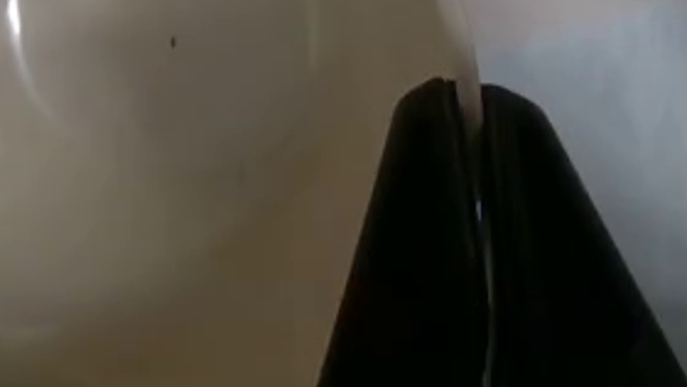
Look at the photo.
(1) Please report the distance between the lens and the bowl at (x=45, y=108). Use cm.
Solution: 18.4 centimeters.
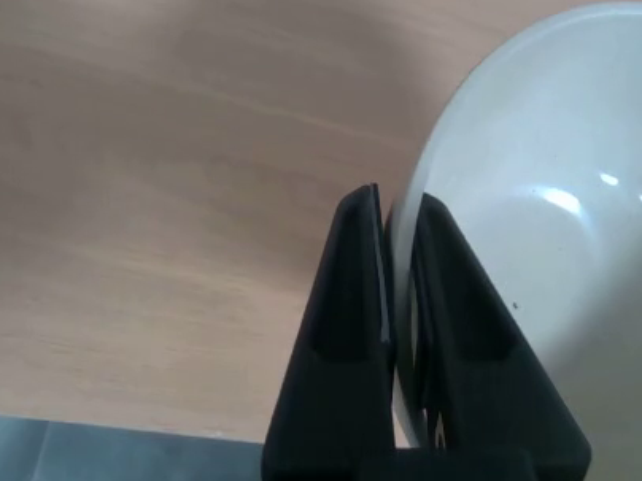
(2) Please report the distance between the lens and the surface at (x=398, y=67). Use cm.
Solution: 26.1 centimeters.
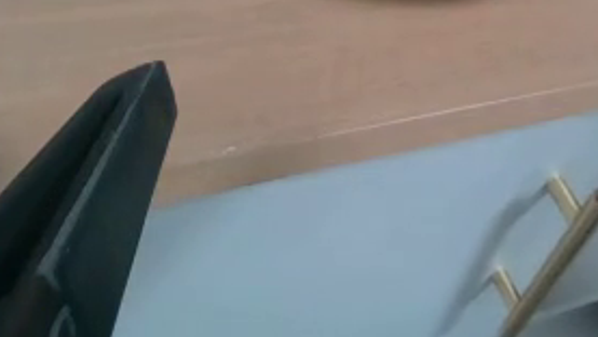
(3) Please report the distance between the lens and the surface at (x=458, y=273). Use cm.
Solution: 35.8 centimeters.
